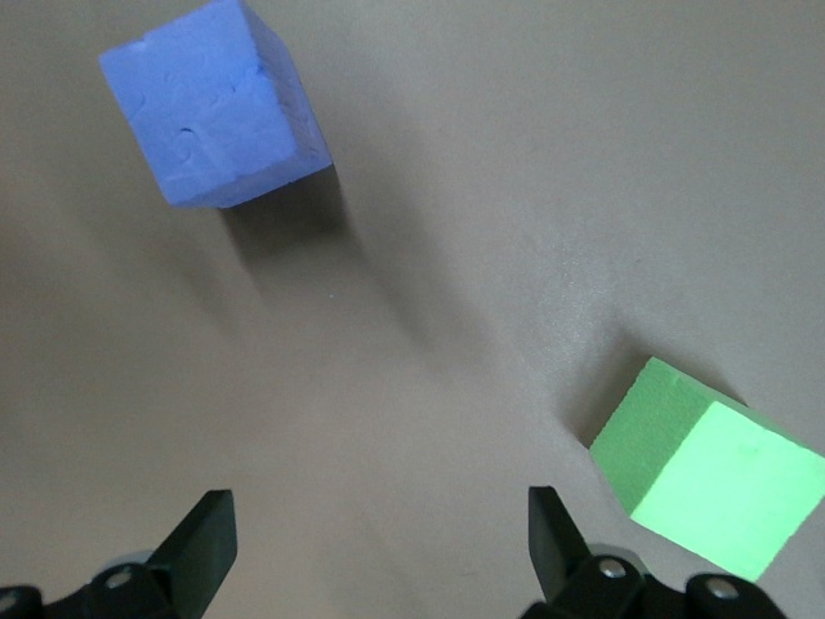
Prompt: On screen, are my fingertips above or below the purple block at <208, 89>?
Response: below

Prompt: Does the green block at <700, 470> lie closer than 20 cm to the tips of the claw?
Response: yes

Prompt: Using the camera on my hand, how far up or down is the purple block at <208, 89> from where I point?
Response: 14.0 cm up

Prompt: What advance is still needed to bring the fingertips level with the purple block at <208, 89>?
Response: 3.9 cm

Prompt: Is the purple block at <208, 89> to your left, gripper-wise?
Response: yes

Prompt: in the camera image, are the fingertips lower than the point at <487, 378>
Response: yes

